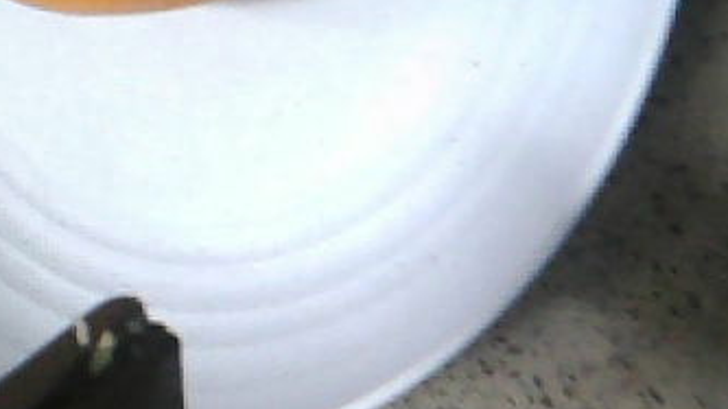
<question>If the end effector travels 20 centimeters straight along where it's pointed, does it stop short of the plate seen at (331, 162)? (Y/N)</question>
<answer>N.</answer>
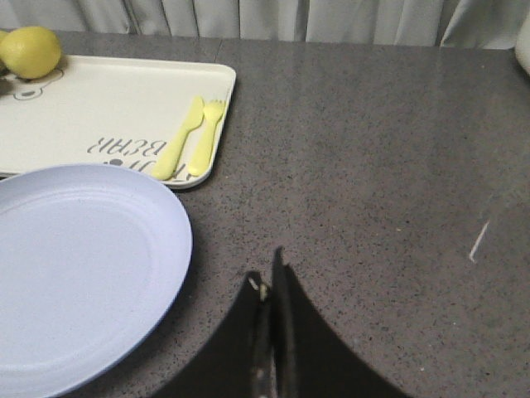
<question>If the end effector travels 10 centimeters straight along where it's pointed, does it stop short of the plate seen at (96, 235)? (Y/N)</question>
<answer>Y.</answer>
